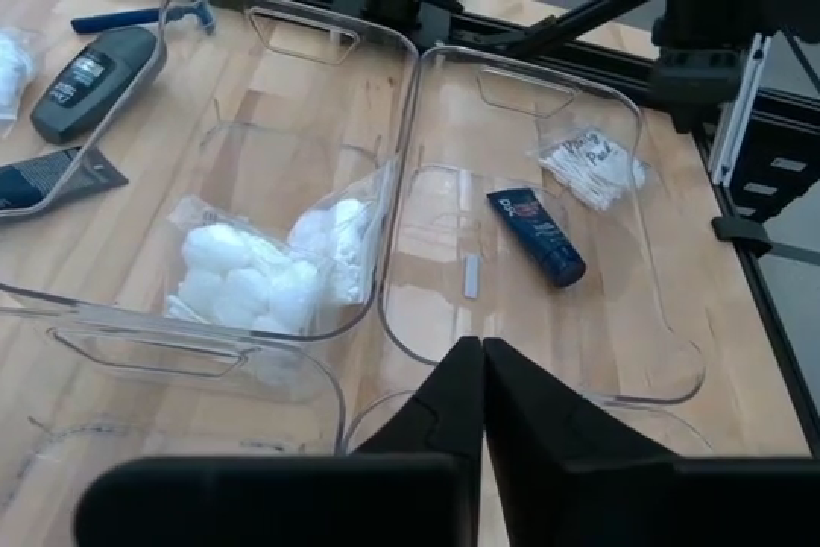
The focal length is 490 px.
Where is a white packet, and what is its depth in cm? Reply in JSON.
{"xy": [583, 158], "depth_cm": 46.1}
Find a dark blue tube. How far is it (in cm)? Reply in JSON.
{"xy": [544, 240], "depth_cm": 38.8}
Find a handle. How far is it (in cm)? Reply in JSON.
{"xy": [81, 25], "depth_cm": 42.8}
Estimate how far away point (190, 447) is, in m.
0.27
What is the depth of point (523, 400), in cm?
7.5
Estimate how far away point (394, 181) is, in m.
0.30
